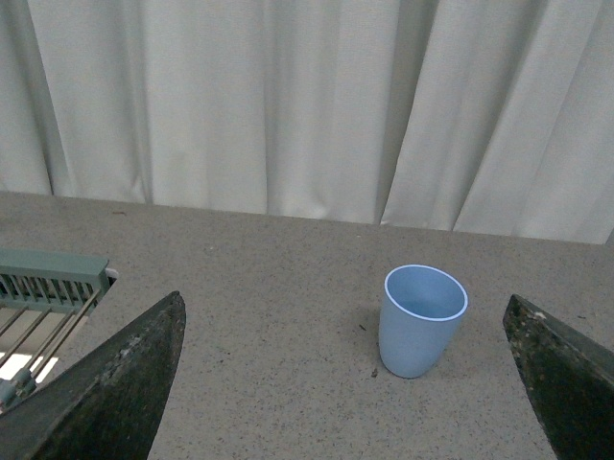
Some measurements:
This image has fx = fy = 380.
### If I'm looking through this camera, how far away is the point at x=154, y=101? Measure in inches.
22.5 inches

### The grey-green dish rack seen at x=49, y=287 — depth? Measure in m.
0.496 metres

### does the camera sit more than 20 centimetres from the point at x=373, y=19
Yes

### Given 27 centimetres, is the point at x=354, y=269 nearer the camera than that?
No

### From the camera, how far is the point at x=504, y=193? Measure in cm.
59.7 centimetres

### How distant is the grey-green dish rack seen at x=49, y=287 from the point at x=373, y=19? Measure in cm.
54.8 centimetres

